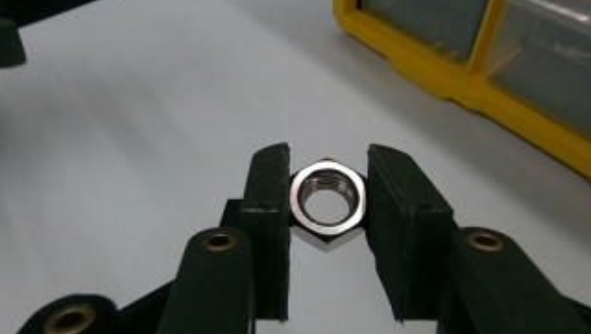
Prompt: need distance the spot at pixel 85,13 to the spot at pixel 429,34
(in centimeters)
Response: Around 35.3 centimeters.

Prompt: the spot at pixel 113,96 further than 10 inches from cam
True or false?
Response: True.

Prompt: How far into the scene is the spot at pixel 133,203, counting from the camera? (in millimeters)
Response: Around 262 millimeters.

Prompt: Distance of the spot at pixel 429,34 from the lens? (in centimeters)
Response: Around 29.6 centimeters.

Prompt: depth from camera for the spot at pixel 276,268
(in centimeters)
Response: Around 7.2 centimeters.

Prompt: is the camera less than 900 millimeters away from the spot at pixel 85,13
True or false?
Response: True.

